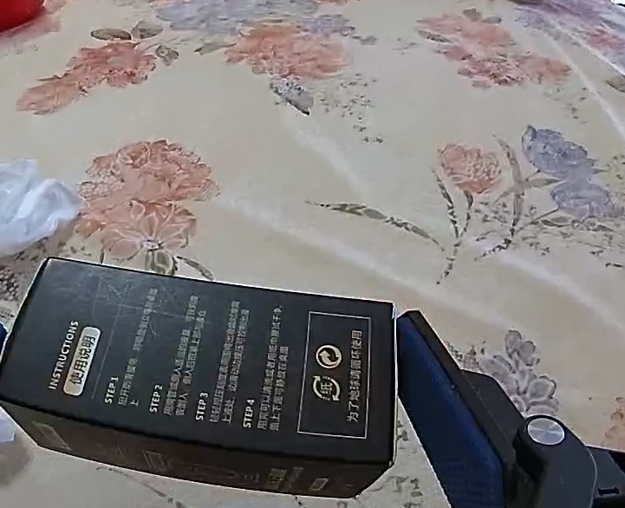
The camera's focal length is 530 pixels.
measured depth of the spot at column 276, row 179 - 0.320 meters
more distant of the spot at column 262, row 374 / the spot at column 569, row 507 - the spot at column 262, row 374
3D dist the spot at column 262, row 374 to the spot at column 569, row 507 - 0.064 meters
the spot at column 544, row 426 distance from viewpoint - 0.084 meters
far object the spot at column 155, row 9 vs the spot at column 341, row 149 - the spot at column 155, row 9
